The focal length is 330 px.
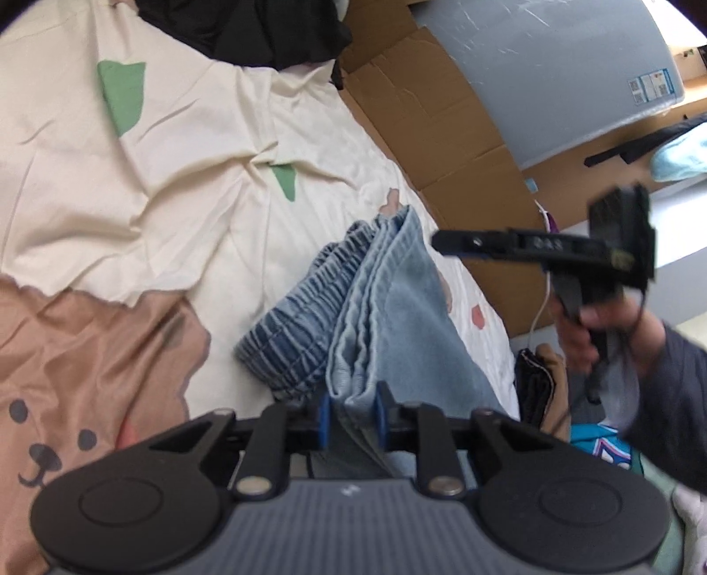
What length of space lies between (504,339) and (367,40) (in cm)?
72.7

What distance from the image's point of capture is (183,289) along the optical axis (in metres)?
0.17

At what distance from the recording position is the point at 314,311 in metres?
0.18

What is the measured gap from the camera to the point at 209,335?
18.2 centimetres

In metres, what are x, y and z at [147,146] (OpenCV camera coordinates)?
(-0.132, -0.104, 0.159)

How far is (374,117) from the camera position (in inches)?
23.83

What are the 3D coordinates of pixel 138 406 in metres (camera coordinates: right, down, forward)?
(-0.107, 0.049, 0.132)

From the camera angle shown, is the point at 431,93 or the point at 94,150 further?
the point at 431,93

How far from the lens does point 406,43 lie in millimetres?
486

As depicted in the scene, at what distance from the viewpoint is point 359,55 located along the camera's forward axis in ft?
1.74

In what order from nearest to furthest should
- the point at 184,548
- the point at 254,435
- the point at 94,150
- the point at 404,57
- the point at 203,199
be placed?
the point at 184,548, the point at 254,435, the point at 94,150, the point at 203,199, the point at 404,57

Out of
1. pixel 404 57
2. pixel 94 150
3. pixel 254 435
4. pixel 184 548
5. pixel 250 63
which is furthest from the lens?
pixel 404 57

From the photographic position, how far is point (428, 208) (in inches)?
26.74

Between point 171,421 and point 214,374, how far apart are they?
0.04 meters

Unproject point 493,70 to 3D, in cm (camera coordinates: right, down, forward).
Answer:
(28.7, -48.7, 48.6)

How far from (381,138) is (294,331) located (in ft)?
1.90

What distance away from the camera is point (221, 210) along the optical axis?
21.1cm

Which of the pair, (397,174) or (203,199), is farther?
(397,174)

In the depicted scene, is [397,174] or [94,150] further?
[397,174]

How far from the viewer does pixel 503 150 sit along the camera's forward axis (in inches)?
21.97

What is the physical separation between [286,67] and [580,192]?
902 mm

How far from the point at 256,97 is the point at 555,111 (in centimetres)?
62.3

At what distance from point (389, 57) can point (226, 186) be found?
0.54 meters
